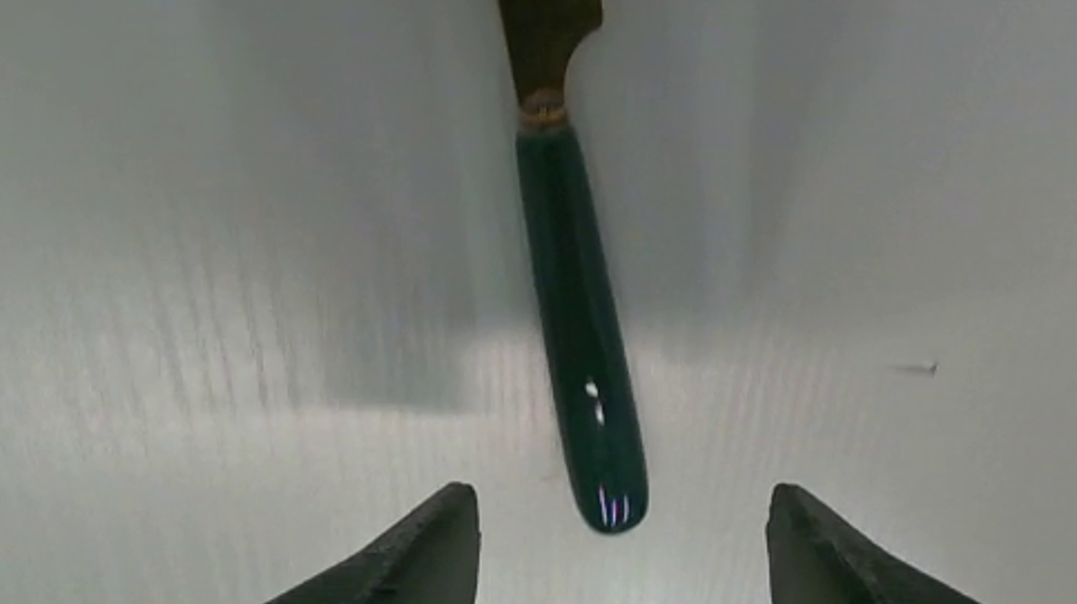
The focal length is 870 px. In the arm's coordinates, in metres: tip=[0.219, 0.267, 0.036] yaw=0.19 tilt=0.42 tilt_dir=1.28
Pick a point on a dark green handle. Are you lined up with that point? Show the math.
Dark green handle: pixel (596, 413)
Going straight down, the gripper lands at: (602, 446)
Offset right in the image ≈ -0.002 m
Offset up in the image ≈ 0.007 m
Image right, in the arm's axes = (cos(yaw), sin(yaw)) = (cos(0.19), sin(0.19)) = (0.982, 0.189)
Image up, in the arm's axes = (-sin(yaw), cos(yaw)) = (-0.189, 0.982)
Move = offset right × image right + offset up × image up = -0.002 × (0.982, 0.189) + 0.007 × (-0.189, 0.982) = (-0.003, 0.006) m
New position = tip + move = (0.219, 0.267) + (-0.003, 0.006) = (0.216, 0.273) m
Distance to move = √((-0.003)² + 0.006²) = 0.007 m
Lined up (within 0.02 m)? 0.007 < 0.02, so yes
